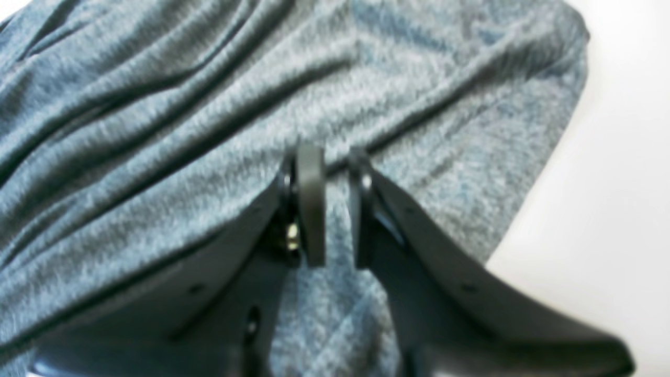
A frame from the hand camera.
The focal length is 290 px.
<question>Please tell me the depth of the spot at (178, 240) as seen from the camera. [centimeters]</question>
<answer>The spot at (178, 240) sits about 14.0 centimeters away.</answer>
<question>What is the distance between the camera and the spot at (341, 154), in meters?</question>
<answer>Somewhere near 0.145 meters.</answer>
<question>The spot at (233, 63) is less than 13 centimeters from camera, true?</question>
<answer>No.</answer>
